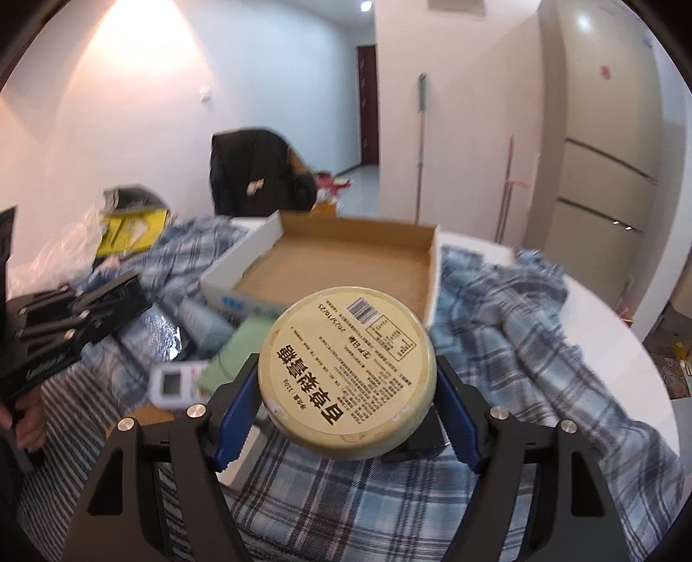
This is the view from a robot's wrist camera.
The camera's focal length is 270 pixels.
pixel 288,420 further from lens than pixel 254,448
Return a boolean. Answer: false
Find the distance between pixel 373,207 and pixel 254,448. Answer: 103.5 inches
How do pixel 373,452 and pixel 440,149 compare, which is closer to the camera? Answer: pixel 373,452
From where this photo was taken, how far away is pixel 373,207? Answer: 101.7 inches
How far off is pixel 154,351 from whoever took this picture? Answer: 9.2 inches
